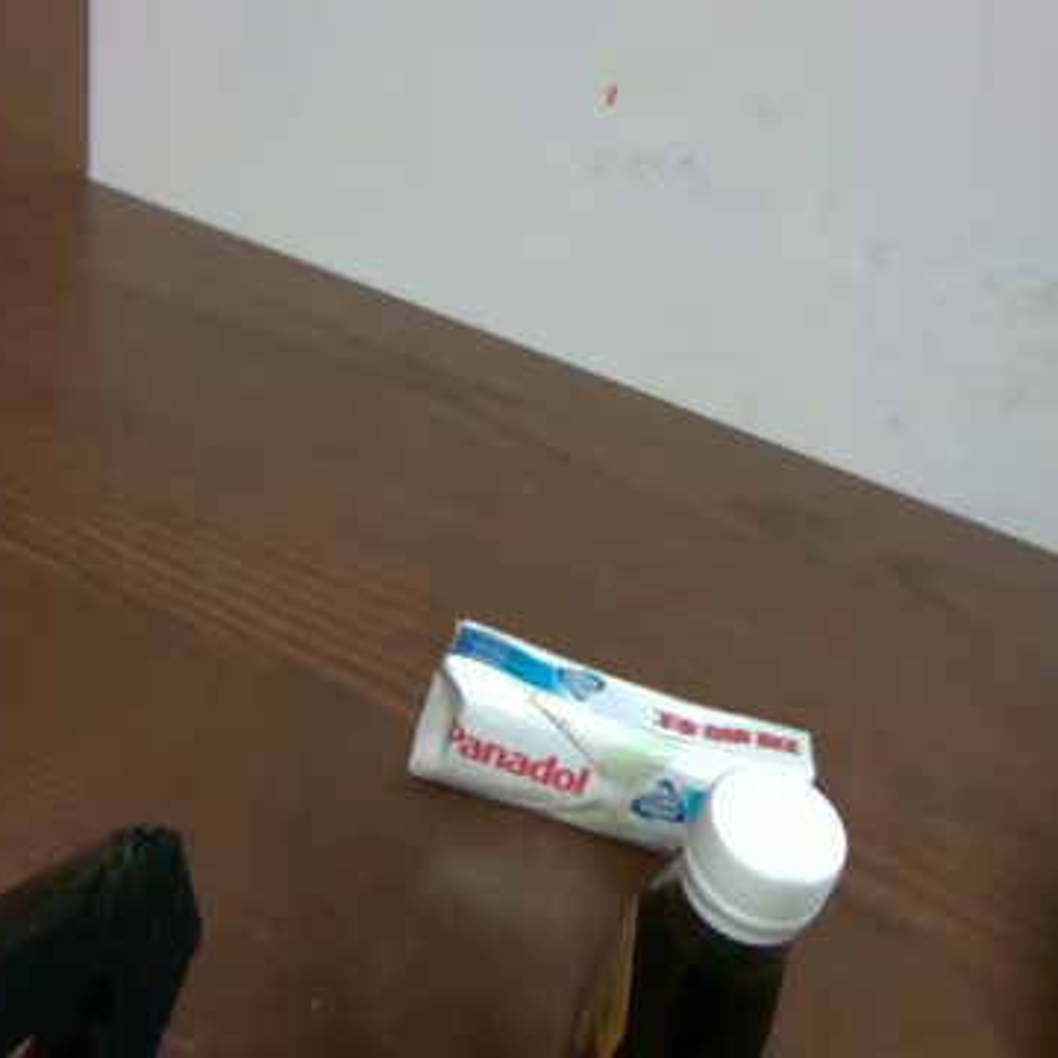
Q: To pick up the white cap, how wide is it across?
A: It's about 0.029 meters across.
